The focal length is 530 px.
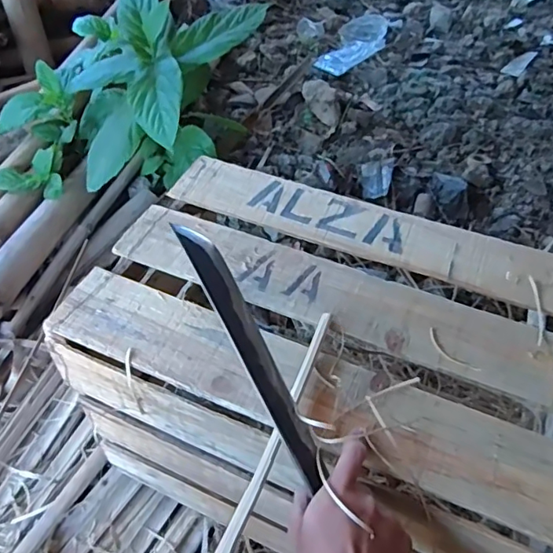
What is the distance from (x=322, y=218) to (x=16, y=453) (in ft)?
1.96

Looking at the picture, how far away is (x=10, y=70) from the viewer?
5.044ft

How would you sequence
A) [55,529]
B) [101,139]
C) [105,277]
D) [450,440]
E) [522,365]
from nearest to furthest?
1. [450,440]
2. [522,365]
3. [105,277]
4. [55,529]
5. [101,139]

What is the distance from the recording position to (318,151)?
1.40 metres

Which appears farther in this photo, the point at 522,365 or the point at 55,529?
the point at 55,529

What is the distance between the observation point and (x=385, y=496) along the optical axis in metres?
0.46

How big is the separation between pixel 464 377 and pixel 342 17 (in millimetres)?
1735

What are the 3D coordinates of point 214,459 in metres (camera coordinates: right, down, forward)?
(-0.070, 0.206, 0.591)

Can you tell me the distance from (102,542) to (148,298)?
411 millimetres

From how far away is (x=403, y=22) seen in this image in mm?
1860

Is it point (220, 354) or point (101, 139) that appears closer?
point (220, 354)

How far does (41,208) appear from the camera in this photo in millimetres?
1047

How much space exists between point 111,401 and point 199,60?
707 mm

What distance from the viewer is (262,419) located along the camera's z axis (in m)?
0.49

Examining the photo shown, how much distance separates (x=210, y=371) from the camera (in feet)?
1.71

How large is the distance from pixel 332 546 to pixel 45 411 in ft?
2.06

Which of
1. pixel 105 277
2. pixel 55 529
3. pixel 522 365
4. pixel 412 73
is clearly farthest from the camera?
pixel 412 73

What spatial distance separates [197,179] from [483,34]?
1.55 m

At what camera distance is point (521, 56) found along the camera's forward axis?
1.75 m

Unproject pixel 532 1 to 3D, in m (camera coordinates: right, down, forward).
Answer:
(0.968, -1.039, 2.047)

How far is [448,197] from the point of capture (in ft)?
4.26

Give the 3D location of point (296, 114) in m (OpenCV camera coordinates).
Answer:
(0.056, -0.461, 1.506)

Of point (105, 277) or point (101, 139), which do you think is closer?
point (105, 277)
